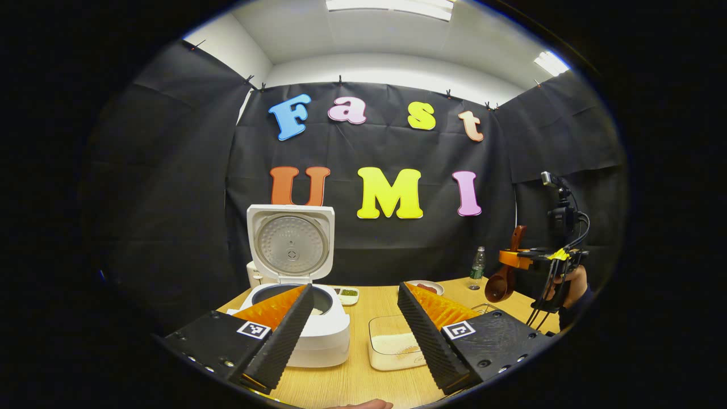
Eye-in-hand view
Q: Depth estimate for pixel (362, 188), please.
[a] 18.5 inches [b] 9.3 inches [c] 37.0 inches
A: [c]
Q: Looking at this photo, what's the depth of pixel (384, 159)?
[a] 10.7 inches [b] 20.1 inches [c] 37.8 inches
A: [c]
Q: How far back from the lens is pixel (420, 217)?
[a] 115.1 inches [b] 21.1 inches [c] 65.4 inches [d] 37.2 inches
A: [d]
